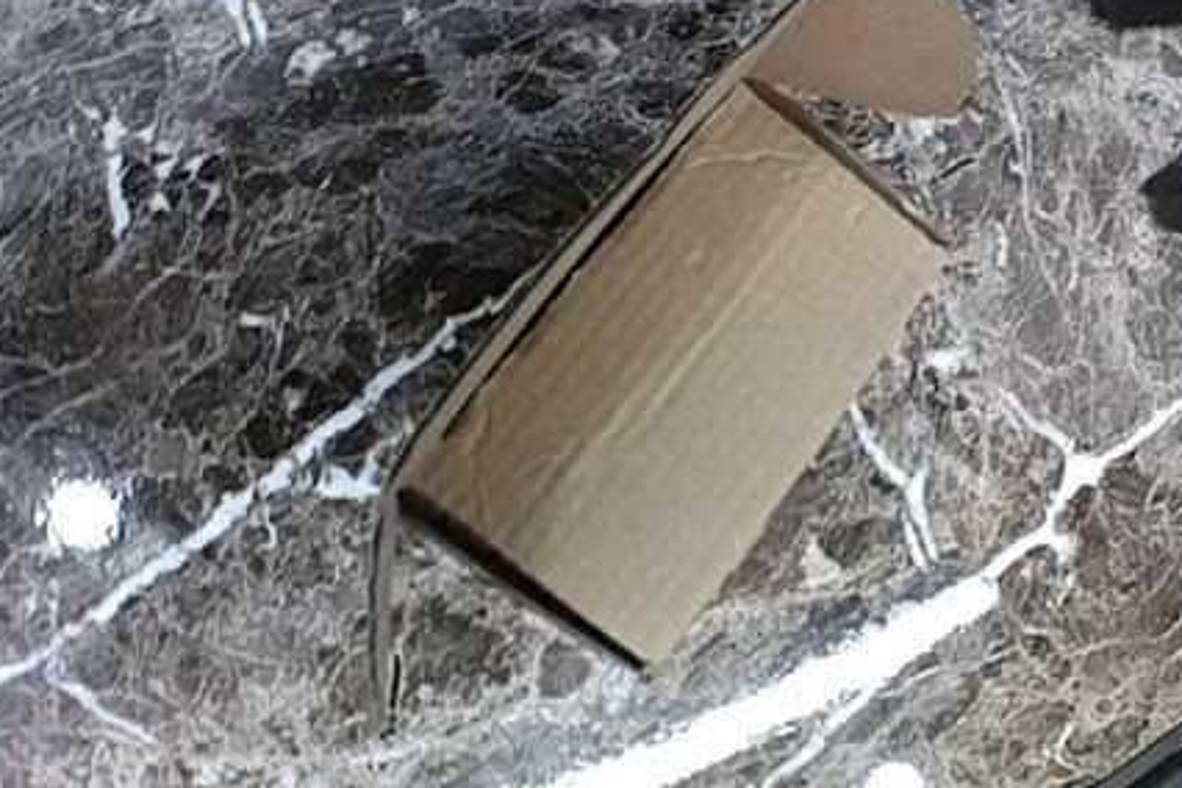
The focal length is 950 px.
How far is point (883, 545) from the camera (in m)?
0.295
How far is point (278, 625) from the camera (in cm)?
25.4
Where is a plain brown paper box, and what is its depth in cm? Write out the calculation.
Pixel: (609, 456)
Endpoints: (545, 268), (805, 462)
Apparent size = √((805 − 545)² + (462 − 268)²) = 324 px
Physical size ≈ 6.3 cm
Depth = focal length × physical size ÷ apparent size = 950 × 6.3 ÷ 324 = 18.5 cm
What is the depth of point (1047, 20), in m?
0.331
